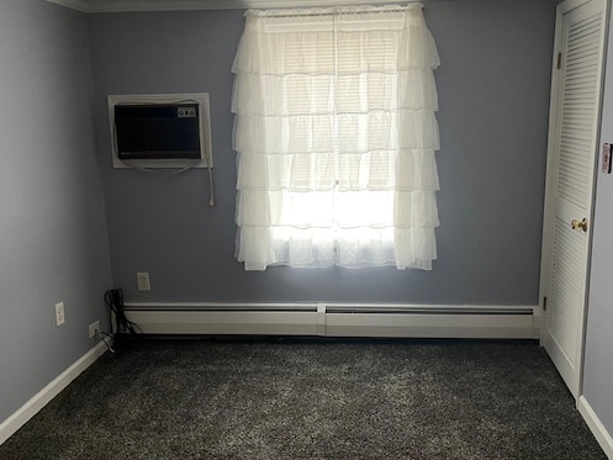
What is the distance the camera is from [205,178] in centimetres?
353

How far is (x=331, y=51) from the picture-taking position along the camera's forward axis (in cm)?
324

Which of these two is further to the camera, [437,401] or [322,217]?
[322,217]

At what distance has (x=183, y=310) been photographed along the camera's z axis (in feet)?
12.1

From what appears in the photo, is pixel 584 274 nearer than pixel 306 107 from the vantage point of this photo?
Yes

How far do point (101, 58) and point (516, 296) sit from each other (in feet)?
9.89

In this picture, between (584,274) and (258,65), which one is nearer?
(584,274)

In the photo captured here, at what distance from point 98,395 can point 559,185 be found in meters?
2.87

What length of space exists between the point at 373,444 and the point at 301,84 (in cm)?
205

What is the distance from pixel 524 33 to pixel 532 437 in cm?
221

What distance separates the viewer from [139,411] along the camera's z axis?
9.31 ft

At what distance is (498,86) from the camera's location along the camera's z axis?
10.6 feet

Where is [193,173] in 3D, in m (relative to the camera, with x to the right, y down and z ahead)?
(-0.73, -0.36, 3.53)

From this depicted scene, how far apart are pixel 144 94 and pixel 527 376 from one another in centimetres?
284

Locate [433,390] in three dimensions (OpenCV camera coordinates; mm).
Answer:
(688, 867, 2929)

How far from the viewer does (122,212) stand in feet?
11.9

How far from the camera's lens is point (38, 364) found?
9.52ft

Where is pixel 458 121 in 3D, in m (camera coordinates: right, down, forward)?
(0.92, -0.66, 3.28)

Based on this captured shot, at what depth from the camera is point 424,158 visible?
10.6 ft

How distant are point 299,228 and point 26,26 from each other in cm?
182

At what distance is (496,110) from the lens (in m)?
3.25
